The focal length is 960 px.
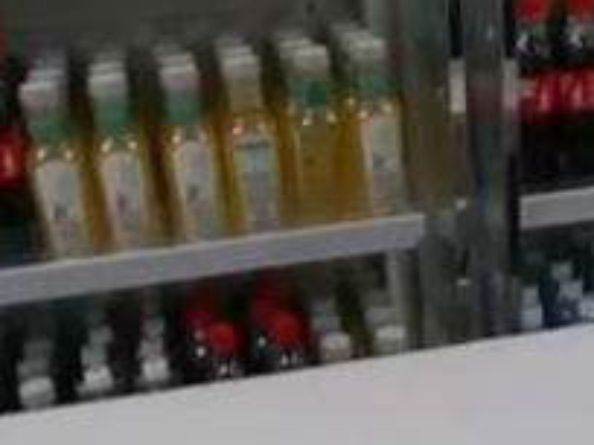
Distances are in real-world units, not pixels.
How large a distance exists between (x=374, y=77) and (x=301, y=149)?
0.379 ft

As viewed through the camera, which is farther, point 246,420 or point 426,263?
point 426,263

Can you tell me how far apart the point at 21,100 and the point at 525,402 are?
728mm

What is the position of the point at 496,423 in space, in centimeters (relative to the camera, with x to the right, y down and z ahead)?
(10.9, 10.9, 51.1)

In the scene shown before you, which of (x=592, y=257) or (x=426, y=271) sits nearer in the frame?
(x=426, y=271)

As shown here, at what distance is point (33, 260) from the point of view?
1092 mm

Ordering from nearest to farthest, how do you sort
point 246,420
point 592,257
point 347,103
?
point 246,420 → point 347,103 → point 592,257

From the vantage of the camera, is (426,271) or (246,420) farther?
(426,271)

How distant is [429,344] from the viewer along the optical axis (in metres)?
1.190

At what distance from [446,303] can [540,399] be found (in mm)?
580

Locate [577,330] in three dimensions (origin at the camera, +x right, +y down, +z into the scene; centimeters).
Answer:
(18.2, 6.9, 60.6)

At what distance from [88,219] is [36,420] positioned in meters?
0.545

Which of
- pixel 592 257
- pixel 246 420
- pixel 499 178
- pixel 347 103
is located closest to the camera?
pixel 246 420

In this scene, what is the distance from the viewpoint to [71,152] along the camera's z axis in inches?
42.35

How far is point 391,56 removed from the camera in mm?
1129

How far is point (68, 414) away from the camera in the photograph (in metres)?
0.566

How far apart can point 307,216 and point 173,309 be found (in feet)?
0.899

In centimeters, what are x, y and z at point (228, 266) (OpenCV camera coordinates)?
(-7.6, 5.2, 110.7)

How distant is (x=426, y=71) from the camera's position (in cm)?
106.0

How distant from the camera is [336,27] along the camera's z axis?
3.974 feet

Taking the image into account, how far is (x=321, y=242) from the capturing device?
1111 mm

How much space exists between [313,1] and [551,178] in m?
0.426

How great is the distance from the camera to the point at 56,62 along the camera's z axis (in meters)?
1.178
